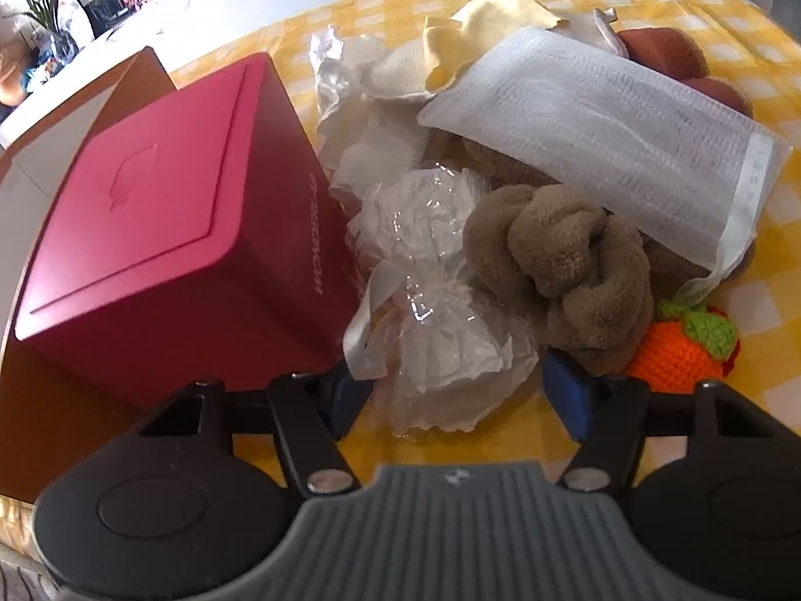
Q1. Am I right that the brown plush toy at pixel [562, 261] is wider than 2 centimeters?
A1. Yes

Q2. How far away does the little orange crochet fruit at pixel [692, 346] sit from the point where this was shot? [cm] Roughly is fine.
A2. 14 centimeters, roughly.

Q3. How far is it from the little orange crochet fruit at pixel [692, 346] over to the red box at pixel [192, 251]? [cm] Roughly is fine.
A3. Straight line: 17 centimeters.

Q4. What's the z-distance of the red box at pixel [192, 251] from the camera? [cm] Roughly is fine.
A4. Looks like 10 centimeters.

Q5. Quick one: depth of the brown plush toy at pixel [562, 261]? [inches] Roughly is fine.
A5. The depth is 5 inches.

